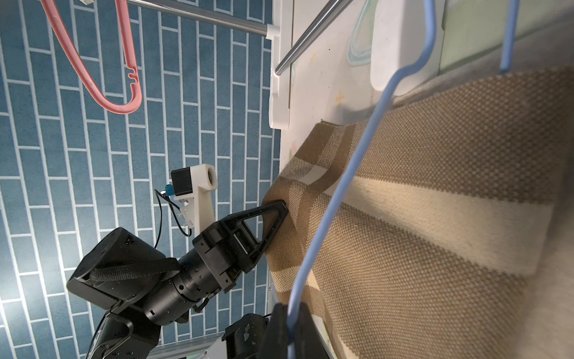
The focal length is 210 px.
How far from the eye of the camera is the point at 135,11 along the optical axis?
49.4 centimetres

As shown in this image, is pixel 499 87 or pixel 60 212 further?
pixel 60 212

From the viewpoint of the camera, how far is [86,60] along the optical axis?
1.555ft

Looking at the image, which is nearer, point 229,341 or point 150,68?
point 229,341

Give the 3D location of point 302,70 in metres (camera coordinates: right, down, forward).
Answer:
(0.031, -0.206, 0.444)

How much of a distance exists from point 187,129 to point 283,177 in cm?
42.6

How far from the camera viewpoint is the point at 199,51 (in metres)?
0.546

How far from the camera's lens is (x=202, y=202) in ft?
0.847

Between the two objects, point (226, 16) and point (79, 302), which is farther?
point (79, 302)

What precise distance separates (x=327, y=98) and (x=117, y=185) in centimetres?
54.3

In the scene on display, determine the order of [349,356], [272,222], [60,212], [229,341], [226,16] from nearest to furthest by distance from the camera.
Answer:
[349,356], [272,222], [229,341], [226,16], [60,212]

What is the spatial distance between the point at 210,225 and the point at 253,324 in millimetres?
231

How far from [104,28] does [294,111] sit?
453mm

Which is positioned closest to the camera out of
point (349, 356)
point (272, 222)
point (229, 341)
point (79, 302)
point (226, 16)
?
point (349, 356)

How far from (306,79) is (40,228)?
683mm

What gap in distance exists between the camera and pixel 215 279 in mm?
233

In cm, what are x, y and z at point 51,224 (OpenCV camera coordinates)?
(-56.0, 9.9, 49.3)

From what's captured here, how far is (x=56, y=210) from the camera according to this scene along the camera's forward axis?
1.615 feet

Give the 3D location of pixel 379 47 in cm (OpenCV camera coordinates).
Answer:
(7.5, -9.9, 17.8)

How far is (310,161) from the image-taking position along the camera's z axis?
22.5 centimetres

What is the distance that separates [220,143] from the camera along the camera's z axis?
0.596m

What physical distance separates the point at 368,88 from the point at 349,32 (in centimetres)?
9.1

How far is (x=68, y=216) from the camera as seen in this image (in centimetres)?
50.2
